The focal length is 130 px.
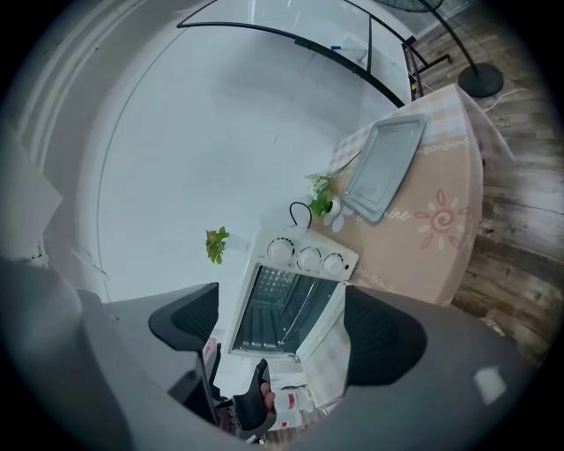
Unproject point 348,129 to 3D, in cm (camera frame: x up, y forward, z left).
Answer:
(53.4, 63.6, -40.1)

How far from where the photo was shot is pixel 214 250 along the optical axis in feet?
1.271

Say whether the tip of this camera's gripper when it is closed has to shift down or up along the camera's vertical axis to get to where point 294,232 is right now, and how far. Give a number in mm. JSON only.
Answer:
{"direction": "up", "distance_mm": 29}

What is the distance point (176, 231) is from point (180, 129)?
1.699 ft

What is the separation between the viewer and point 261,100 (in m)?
0.539

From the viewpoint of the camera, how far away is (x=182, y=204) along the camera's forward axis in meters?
0.568

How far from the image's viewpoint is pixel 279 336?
39.2 cm

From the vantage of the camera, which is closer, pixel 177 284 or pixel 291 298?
pixel 291 298

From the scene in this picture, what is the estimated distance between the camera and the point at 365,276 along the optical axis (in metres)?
0.276

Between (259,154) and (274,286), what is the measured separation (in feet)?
1.983

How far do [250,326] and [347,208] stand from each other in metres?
0.539

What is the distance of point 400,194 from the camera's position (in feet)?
0.789

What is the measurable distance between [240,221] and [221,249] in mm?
261

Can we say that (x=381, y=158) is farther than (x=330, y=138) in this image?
No

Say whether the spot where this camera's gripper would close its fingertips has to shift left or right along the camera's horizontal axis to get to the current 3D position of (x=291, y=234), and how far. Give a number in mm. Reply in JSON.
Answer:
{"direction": "right", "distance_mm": 29}

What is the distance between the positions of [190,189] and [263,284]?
1.819ft

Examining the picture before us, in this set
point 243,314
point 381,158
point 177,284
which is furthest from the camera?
point 177,284

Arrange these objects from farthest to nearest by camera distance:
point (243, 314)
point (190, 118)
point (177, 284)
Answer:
point (177, 284), point (190, 118), point (243, 314)

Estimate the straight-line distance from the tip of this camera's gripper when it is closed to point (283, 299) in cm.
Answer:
54.3

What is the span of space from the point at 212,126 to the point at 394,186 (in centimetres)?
75.5

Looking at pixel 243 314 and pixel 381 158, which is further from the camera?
pixel 381 158

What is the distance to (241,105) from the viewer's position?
52.8cm

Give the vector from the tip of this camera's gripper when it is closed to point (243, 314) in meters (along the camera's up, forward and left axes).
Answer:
(-0.168, 0.169, 0.079)

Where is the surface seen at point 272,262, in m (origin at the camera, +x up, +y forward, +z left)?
(-0.081, 0.254, 0.013)

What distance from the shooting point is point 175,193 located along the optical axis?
552 millimetres

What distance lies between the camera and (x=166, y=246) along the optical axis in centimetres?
58.4

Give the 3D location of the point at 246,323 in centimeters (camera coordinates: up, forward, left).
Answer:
(-37.1, 40.8, 12.1)
